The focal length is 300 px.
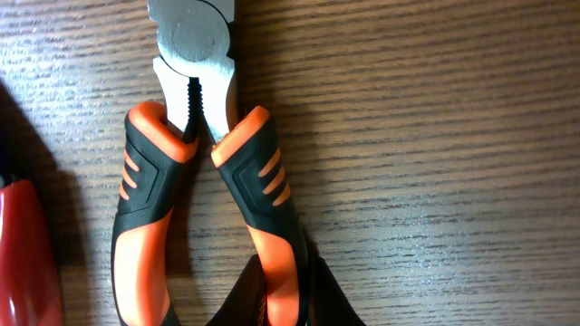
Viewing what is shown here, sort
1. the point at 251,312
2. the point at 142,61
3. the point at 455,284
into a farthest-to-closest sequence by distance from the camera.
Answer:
the point at 455,284 → the point at 142,61 → the point at 251,312

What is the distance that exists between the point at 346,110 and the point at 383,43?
0.067ft

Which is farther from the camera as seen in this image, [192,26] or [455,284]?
[455,284]

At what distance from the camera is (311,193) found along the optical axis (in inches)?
3.57

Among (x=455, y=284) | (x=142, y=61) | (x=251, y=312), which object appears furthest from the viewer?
(x=455, y=284)

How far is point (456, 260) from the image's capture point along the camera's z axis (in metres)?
0.098

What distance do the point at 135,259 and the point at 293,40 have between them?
0.072m

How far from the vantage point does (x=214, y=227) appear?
0.309 ft

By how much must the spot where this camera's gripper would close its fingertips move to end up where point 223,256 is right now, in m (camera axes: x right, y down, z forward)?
(-0.021, -0.003, 0.002)

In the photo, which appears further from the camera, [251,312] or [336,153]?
[336,153]

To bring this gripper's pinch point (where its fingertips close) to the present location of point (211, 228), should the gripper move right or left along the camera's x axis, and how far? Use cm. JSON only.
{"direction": "left", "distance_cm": 2.4}

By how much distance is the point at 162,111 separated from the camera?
0.075 m

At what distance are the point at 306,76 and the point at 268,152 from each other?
2.5 centimetres

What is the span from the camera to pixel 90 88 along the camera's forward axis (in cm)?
8.2

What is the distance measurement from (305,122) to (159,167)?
0.041 meters

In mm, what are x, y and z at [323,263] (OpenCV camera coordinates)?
(10, 29, 84)

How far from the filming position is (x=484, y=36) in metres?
0.078

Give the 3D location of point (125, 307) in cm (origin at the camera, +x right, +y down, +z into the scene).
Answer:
(-4.4, 3.9, 7.9)

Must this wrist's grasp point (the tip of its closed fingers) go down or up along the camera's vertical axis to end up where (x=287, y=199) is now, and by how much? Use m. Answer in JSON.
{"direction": "up", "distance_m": 0.025}

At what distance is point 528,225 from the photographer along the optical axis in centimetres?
9.5

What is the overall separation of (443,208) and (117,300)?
99 millimetres

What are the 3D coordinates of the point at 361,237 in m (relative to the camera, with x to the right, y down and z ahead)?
(0.024, 0.025, 0.096)

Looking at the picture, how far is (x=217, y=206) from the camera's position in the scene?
0.302 ft

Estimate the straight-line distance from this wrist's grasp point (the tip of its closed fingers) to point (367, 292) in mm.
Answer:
31

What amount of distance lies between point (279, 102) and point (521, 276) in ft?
0.333

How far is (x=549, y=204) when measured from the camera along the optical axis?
0.092 metres
